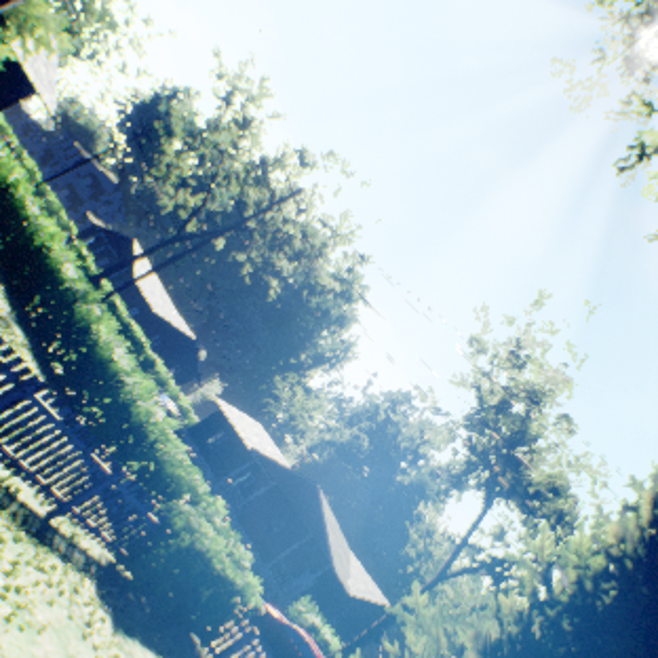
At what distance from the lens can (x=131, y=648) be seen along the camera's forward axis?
10.6 meters

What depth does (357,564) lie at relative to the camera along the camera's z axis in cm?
4977

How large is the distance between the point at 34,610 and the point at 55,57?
32.6 meters

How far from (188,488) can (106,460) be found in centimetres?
576

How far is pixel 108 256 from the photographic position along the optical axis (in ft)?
264

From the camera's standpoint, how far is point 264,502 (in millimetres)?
50346

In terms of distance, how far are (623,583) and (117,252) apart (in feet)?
220

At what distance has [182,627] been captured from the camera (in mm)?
14826

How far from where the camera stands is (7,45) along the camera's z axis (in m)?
29.6

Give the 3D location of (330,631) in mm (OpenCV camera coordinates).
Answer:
(146, 15921, 33499)

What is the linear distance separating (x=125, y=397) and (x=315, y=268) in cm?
3981

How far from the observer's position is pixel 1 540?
8564 mm

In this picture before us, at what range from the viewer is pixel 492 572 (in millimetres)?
31099

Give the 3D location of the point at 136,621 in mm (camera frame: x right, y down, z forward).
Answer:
(-3402, 5296, 11816)

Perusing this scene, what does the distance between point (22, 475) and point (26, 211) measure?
17679mm

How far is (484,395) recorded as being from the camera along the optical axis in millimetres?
39559

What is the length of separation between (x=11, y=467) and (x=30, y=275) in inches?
585

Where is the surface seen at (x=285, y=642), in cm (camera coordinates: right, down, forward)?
(-165, 1266, 2583)
